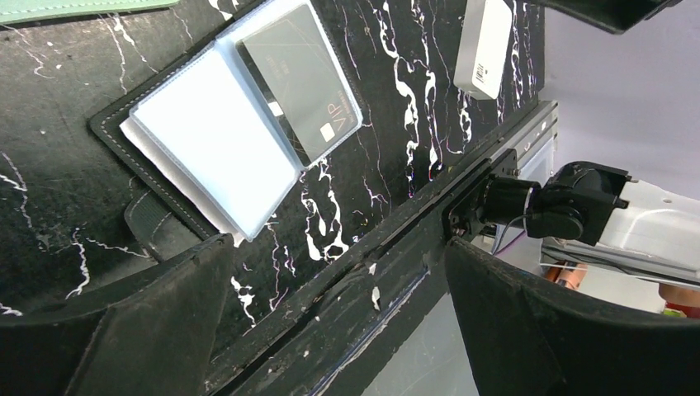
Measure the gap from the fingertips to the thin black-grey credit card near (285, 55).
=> 4.9 in.
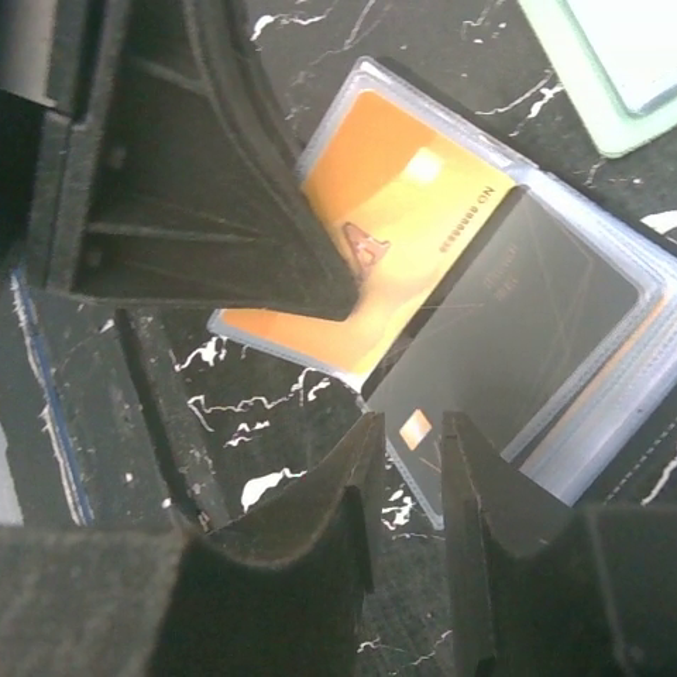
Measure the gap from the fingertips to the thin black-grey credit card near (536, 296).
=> 2.0 in.
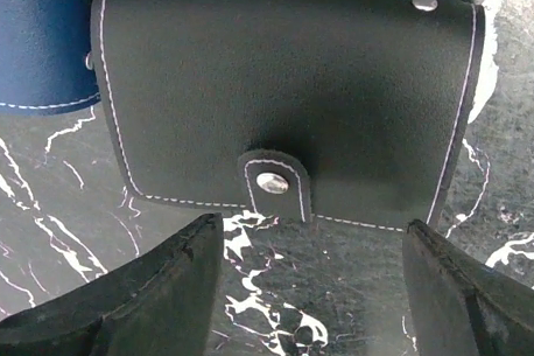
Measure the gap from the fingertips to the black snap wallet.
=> 1.6 in.
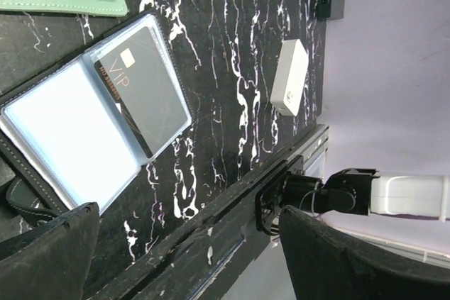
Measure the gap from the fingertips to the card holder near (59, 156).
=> 3.7 in.
